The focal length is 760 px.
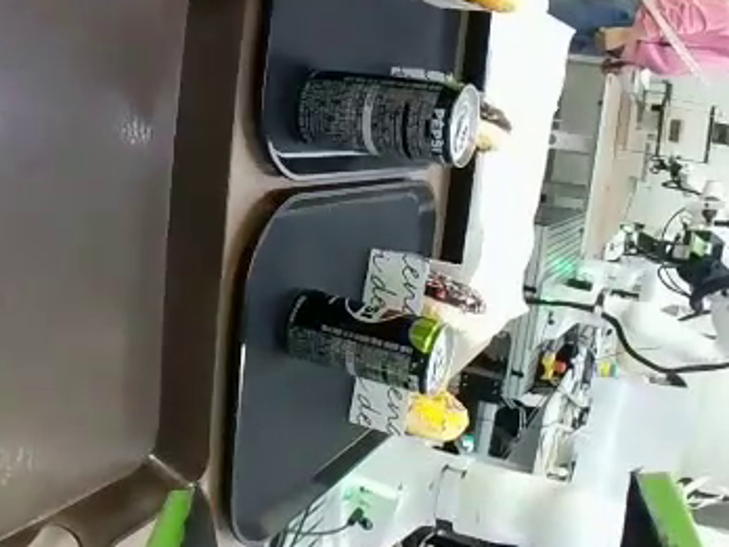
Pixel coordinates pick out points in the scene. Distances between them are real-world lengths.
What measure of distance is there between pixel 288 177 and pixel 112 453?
21.2 cm

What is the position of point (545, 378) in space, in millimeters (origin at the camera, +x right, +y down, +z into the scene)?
(658, 383, 2699)

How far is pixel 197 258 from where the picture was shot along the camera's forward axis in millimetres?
402

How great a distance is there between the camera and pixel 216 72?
0.38 m

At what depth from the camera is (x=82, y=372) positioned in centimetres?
35.3

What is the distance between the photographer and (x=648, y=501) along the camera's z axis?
115mm

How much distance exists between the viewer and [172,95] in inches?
14.86

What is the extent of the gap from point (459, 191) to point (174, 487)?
50.5 cm

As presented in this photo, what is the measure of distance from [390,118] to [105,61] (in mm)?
181

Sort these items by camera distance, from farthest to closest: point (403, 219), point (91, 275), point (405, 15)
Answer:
point (403, 219), point (405, 15), point (91, 275)

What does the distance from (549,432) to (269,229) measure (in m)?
2.37

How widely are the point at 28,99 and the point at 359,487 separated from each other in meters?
0.93

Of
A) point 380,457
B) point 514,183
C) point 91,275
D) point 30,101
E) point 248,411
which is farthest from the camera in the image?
point 380,457

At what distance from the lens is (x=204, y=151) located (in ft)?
1.27

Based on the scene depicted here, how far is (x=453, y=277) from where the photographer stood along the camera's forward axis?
0.65 meters

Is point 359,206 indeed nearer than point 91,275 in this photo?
No

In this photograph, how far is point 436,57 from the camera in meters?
0.70

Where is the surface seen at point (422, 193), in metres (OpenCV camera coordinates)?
(0.056, -0.078, 0.740)

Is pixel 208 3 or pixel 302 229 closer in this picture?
pixel 208 3

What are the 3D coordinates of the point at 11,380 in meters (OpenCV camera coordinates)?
(-0.157, 0.048, 0.311)

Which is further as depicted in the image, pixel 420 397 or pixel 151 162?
pixel 420 397

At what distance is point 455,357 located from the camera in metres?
0.95

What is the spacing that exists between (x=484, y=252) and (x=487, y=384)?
1.95m
